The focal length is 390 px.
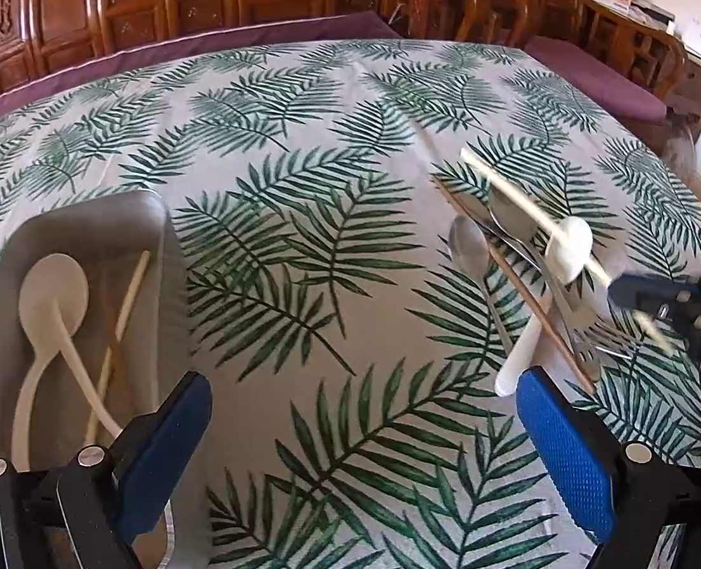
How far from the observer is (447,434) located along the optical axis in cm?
17.9

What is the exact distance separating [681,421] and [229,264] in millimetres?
315

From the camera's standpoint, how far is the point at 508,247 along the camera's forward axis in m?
0.259

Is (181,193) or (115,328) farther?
(181,193)

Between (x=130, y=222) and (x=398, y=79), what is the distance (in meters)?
0.363

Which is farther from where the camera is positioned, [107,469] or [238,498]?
[238,498]

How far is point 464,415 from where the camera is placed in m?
0.185

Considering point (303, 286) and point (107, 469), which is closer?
point (107, 469)

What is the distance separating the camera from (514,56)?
55.1 cm

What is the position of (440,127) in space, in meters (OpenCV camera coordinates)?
(0.088, -0.155, 0.357)

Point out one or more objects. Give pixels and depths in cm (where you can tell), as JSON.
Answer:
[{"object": "tray", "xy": [156, 227]}, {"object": "fern-print cloth", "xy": [302, 137], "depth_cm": 33.4}]

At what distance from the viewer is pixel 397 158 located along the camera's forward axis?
12.56 inches

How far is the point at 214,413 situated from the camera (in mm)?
181

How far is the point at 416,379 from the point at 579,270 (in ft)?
0.466

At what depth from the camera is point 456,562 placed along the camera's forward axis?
0.456ft

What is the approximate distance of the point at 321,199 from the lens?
27.6 centimetres

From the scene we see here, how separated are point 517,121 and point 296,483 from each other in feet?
1.348

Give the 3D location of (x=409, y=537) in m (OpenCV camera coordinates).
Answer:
(0.025, 0.115, 0.148)
